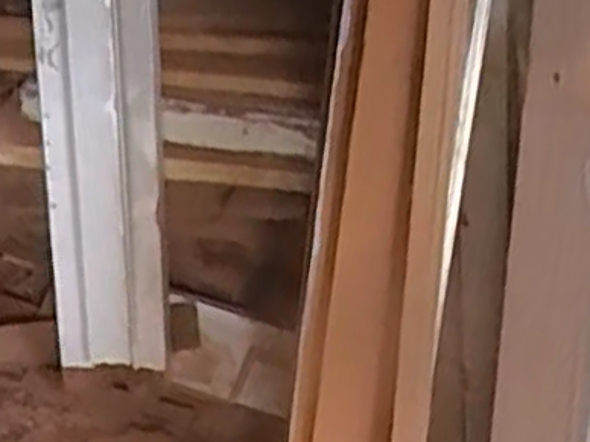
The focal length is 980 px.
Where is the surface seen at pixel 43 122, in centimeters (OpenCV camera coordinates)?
(-33.0, -12.9, 127.4)

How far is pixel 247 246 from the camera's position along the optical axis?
1.441 metres

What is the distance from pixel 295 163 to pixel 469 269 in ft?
0.889

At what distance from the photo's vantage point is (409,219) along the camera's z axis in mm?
1039

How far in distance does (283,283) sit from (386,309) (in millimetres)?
352

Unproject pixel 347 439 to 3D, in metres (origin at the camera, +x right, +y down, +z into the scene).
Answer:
(0.062, 0.260, 1.186)

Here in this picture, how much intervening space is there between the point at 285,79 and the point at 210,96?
13.8 cm

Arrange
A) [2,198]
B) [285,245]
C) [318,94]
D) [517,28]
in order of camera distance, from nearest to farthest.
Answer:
[517,28]
[318,94]
[285,245]
[2,198]

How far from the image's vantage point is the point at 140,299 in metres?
1.339

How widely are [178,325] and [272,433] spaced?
0.697 ft

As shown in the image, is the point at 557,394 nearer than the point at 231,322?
Yes

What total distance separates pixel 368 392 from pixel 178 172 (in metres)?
0.430

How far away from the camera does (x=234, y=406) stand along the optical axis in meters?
1.448

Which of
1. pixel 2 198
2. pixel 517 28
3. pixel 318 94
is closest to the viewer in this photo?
pixel 517 28

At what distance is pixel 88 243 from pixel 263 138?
0.272 m

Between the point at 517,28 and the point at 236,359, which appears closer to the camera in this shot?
the point at 517,28

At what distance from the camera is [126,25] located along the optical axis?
47.24 inches

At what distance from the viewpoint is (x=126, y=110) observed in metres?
1.244

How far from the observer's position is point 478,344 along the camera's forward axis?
123.6cm

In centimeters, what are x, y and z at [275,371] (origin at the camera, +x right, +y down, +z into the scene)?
(-2.8, 21.9, 144.4)

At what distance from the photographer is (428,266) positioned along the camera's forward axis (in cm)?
102.9

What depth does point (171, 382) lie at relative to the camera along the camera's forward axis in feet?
4.769
